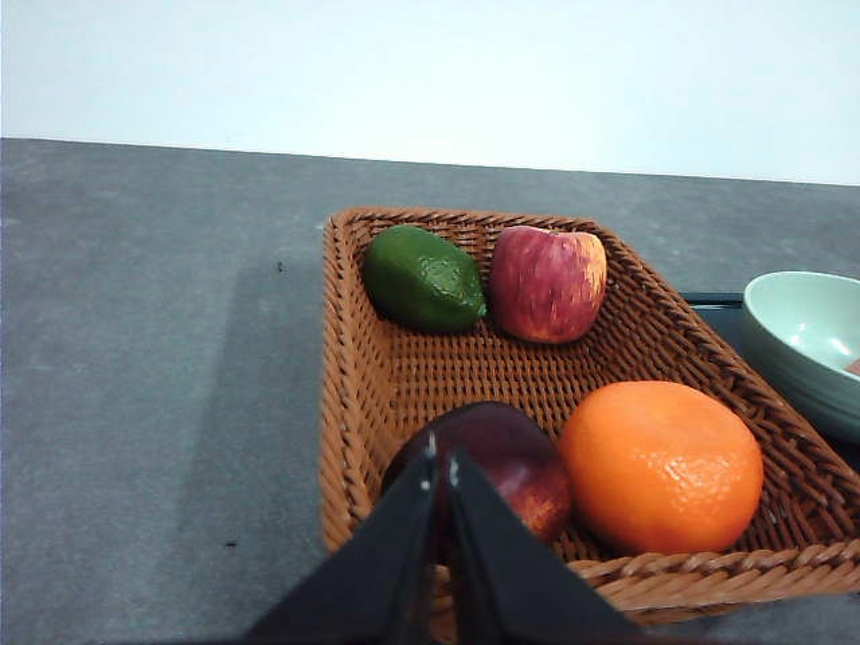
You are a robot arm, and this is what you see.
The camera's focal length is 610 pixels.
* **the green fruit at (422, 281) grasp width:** 5.6 cm
